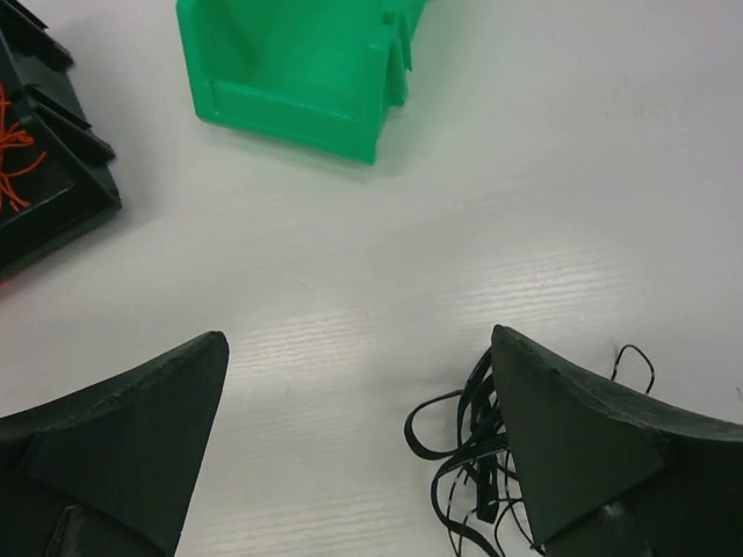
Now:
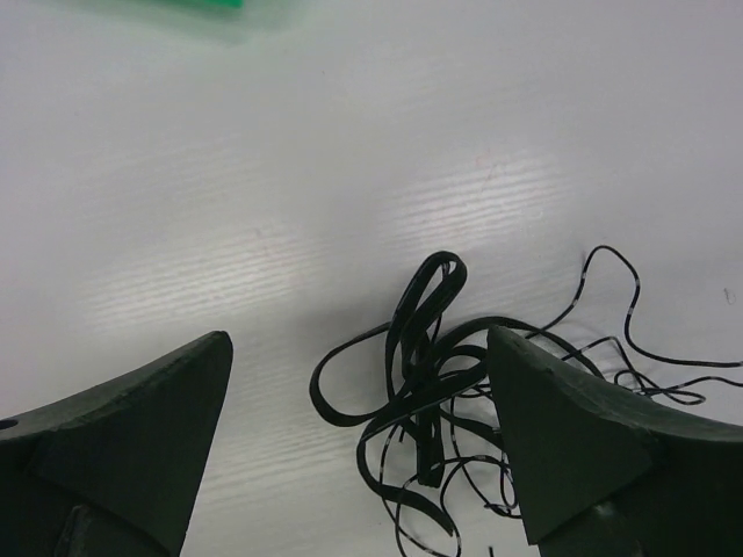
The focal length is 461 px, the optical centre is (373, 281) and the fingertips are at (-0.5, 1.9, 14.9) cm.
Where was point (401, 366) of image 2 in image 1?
[470, 423]
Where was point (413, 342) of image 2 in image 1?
[479, 406]
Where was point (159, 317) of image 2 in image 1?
[290, 370]
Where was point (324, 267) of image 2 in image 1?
[415, 344]
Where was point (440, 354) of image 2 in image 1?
[500, 417]
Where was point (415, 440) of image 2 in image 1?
[476, 484]
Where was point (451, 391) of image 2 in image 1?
[506, 445]
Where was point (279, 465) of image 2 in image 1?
[372, 497]
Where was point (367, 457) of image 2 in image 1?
[438, 493]
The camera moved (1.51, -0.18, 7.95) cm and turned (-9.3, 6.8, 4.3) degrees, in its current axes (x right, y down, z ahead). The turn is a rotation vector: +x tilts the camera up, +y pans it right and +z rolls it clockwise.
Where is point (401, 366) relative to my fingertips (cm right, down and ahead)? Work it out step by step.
Match in image 1: (470, 423)
Lens distortion: small, but there's too little parallax to triangulate reliably
Depth by eye ≈ 20.9 cm
Right of the camera = (x − centre x) × depth / focal length = (401 − 373) × 20.9 / 461 = 1.3 cm
Down from the camera = (y − centre y) × depth / focal length = (366 − 281) × 20.9 / 461 = 3.9 cm
Offset = (right, down, depth) − fingertips = (1.3, 3.9, 20.9) − (-0.5, 1.9, 14.9) = (1.8, 2.0, 6.0) cm
Between the fingers? no
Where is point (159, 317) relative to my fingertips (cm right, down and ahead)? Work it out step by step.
Match in image 1: (290, 370)
Lens distortion: small
Corrected for the turn = (290, 370) rotated by (9.3, -6.8, -4.3) degrees = (238, 304)
Parallax in x = 238 − 159 = 79 px
Pixels from centre = 238 − 373 = -135 px
Depth = (focal length × move right − pixels from centre × move ahead) / parallax = (461 × 1.51 − (-135) × 7.95) / 79 = (696.11 − (-1073.25)) / 79 = 1769.36 / 79 = 22.4 cm
Right of the camera = (x − centre x) × depth / focal length = (159 − 373) × 22.4 / 461 = -10.4 cm
Down from the camera = (y − centre y) × depth / focal length = (317 − 281) × 22.4 / 461 = 1.7 cm
Offset = (right, down, depth) − fingertips = (-10.4, 1.7, 22.4) − (-0.5, 1.9, 14.9) = (-9.9, -0.2, 7.5) cm
Between the fingers? no
